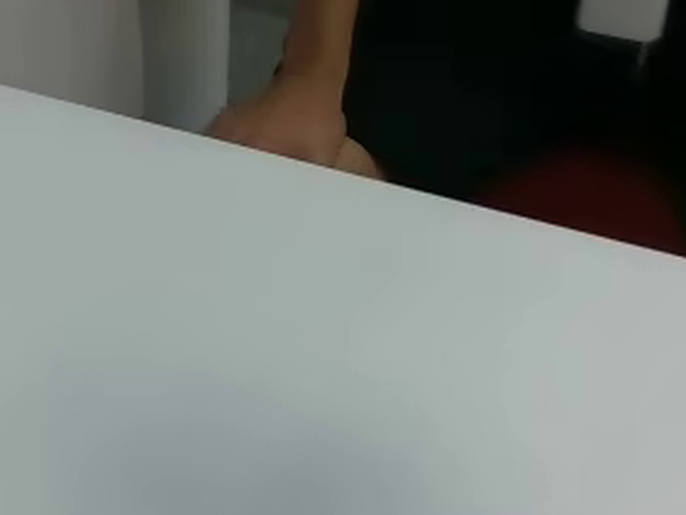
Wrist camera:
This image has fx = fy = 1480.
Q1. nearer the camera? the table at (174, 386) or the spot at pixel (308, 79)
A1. The table at (174, 386)

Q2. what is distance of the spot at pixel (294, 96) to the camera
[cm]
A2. 92.8 centimetres

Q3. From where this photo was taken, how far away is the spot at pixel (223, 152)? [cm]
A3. 76.0 centimetres

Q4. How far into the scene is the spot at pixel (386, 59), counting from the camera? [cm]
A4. 111.1 centimetres

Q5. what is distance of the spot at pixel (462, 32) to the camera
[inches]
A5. 44.0 inches

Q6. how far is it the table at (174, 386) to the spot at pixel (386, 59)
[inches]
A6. 21.4 inches

